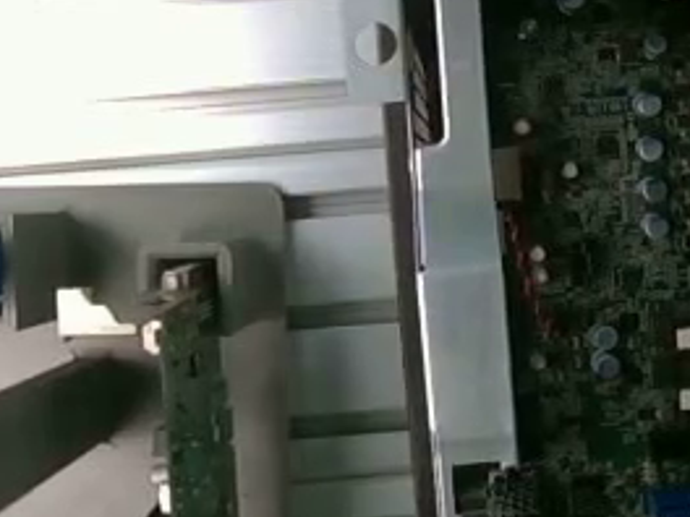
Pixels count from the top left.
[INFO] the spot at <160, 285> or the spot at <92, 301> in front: spot at <92, 301>
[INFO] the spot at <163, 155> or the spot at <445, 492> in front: spot at <445, 492>
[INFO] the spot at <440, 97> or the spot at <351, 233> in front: spot at <440, 97>
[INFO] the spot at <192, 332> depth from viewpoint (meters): 0.319
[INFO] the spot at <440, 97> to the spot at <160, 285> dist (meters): 0.151
